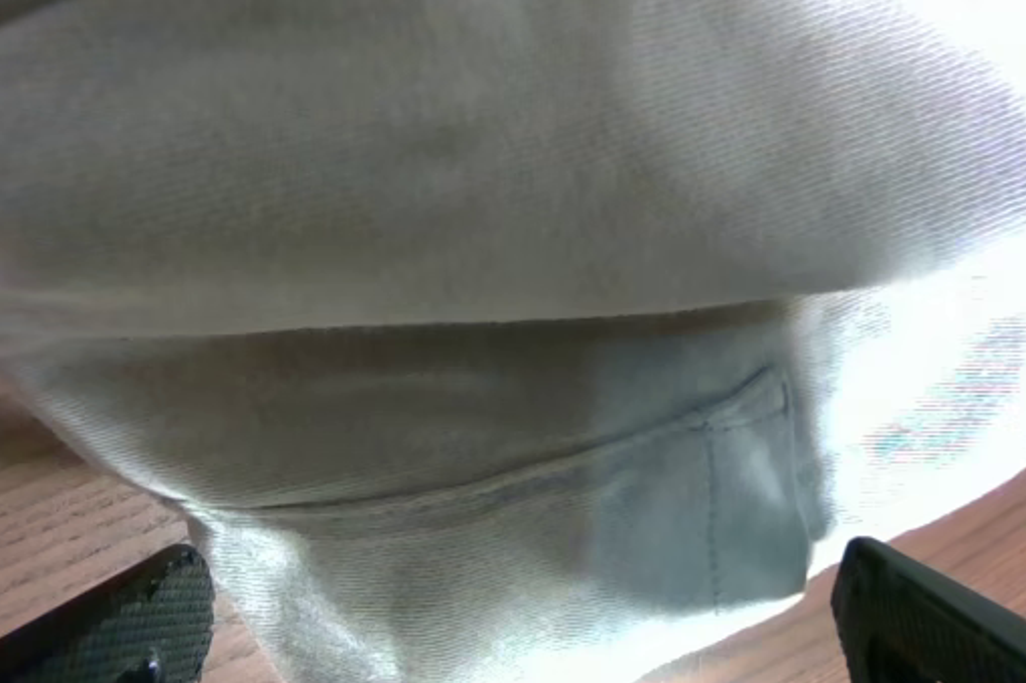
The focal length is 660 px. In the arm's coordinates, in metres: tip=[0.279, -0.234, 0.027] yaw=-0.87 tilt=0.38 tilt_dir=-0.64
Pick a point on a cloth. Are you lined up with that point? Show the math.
Cloth: at (565, 293)
Where the gripper would land: (457, 492)
Error right in the image ≈ 0.018 m
Error up in the image ≈ 0.036 m
Image right, in the arm's axes = (cos(yaw), sin(yaw)) = (cos(-0.87), sin(-0.87)) = (0.645, -0.764)
Image up, in the arm's axes = (-sin(yaw), cos(yaw)) = (0.764, 0.645)
Move = error right × image right + error up × image up = 0.018 × (0.645, -0.764) + 0.036 × (0.764, 0.645) = (0.039, 0.009) m
Target = tip + move = (0.279, -0.234) + (0.039, 0.009) = (0.318, -0.225) m
Length of the move = √(0.039² + 0.009²) = 0.040 m
Lined up (within 0.02 m)? 0.040 ≥ 0.02, so no
